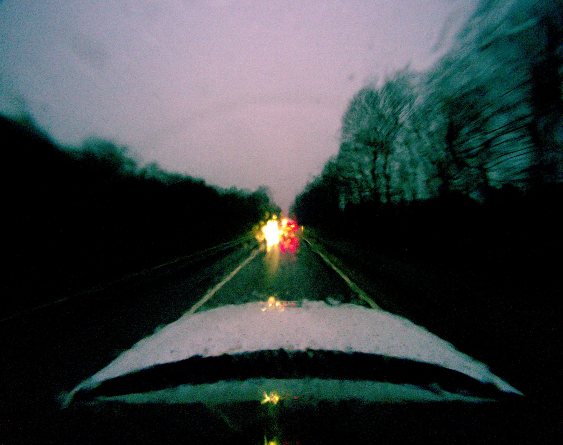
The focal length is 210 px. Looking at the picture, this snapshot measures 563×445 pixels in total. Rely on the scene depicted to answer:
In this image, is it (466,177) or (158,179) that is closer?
(466,177)

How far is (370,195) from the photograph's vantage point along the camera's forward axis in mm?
23484

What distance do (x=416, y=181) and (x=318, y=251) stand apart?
14.1m

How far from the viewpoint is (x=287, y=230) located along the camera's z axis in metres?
25.1

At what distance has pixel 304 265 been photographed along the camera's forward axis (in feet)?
24.4

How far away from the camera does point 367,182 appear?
23615 millimetres

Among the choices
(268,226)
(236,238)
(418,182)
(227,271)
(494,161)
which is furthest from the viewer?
(268,226)

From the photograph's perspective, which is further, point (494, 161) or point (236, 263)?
point (494, 161)

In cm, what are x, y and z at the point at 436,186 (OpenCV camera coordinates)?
(1052, -240, 1464)

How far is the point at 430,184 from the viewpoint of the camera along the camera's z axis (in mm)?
13820

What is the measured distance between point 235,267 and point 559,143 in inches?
833

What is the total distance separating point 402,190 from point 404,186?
0.44m

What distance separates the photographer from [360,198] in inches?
1081

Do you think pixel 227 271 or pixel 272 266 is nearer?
pixel 227 271

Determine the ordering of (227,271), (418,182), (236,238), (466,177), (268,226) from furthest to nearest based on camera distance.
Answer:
(268,226) > (236,238) > (418,182) > (466,177) > (227,271)

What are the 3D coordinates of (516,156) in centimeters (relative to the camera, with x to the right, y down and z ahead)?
(1121, -312, 1022)

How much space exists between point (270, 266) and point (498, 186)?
11.7 metres

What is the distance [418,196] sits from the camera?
1950 cm

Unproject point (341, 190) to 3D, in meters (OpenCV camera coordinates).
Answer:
(7.22, -3.89, 26.86)

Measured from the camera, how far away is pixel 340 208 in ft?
121

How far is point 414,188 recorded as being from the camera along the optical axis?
18045 millimetres

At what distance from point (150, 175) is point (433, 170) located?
104 ft

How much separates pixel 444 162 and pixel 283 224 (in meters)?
16.4
